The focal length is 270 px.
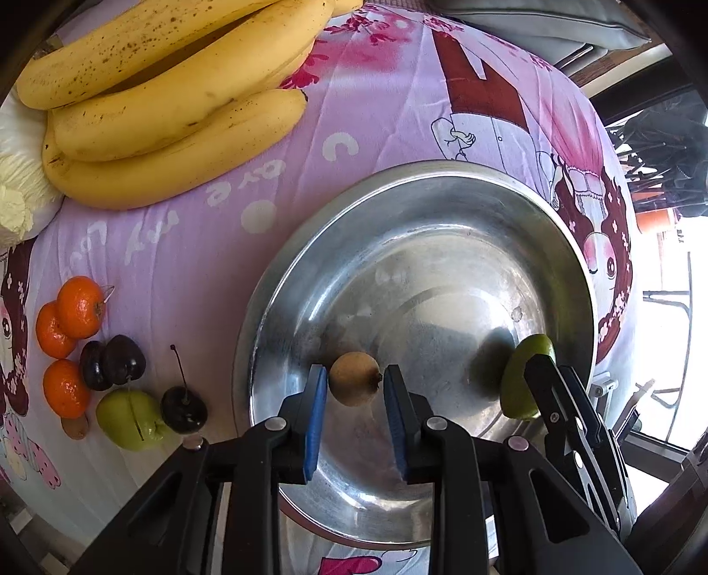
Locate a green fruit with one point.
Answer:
(128,419)

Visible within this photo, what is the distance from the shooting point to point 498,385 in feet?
0.524

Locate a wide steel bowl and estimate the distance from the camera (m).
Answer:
[254, 335], 0.101 m

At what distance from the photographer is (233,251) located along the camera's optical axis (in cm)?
12.8

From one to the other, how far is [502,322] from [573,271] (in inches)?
2.53

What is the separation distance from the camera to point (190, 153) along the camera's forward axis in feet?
0.340

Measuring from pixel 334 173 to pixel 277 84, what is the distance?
7.0 centimetres

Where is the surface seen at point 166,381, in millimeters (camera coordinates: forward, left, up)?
(125, 108, -45)

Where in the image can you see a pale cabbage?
(17, 186)

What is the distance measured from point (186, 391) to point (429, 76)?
0.261m

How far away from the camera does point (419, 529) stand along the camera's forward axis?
0.437 feet

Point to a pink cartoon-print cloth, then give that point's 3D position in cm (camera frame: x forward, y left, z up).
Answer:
(186, 247), at (12.5, 9.0, 3.1)

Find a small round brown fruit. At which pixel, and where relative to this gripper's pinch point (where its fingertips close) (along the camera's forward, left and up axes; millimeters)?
(354,389), offset (-8, -1, -5)

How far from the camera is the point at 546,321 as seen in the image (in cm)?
16.1

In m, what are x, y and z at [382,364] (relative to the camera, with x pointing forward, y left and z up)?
(0.145, -0.016, -0.033)

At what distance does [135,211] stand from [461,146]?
0.692 feet

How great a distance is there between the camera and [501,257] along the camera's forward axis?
15.2 cm

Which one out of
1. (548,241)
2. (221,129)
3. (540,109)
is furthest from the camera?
(540,109)

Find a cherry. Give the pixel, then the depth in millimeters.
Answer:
(183,408), 113 millimeters

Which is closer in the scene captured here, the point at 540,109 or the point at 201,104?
the point at 201,104

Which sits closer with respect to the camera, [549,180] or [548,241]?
[548,241]

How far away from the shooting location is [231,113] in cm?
10.3

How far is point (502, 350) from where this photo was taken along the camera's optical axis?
158 mm
